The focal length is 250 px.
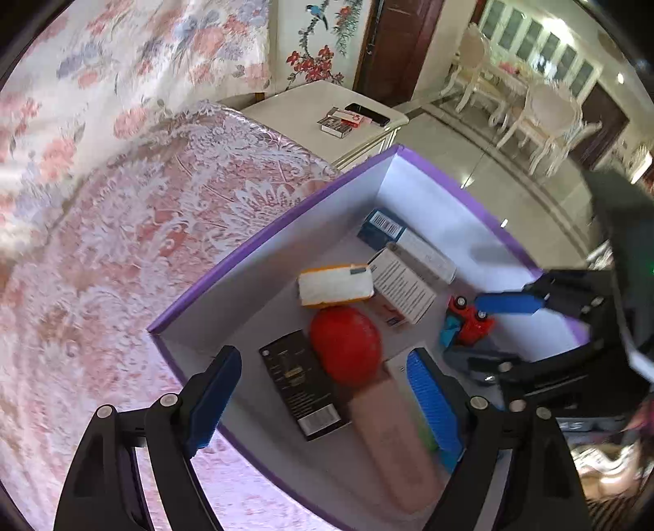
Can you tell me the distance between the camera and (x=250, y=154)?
322 mm

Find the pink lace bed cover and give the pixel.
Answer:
(123,245)

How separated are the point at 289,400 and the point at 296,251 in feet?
0.383

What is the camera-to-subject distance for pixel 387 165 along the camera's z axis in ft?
0.696

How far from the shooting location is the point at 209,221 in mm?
271

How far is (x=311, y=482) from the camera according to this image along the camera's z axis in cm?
13.3

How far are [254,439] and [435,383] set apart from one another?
111 millimetres

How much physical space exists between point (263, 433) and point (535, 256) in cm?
194.6

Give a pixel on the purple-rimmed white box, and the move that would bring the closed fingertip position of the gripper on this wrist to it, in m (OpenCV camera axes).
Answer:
[266, 241], offset (-0.035, -0.060, 0.020)

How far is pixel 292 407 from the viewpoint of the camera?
16.9 centimetres

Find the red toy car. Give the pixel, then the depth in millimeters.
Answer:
(470,323), 211 millimeters

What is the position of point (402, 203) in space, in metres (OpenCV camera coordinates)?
(0.081, -0.081, 0.242)

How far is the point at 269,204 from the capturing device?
288mm

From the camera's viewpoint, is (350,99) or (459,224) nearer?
(459,224)

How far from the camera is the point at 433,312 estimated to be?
0.818ft

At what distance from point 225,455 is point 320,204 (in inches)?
9.18

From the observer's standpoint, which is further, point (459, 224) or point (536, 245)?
point (536, 245)

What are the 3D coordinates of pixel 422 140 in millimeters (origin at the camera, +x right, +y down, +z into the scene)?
(741, -1055, 1559)

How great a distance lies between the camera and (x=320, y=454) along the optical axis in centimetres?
18.7
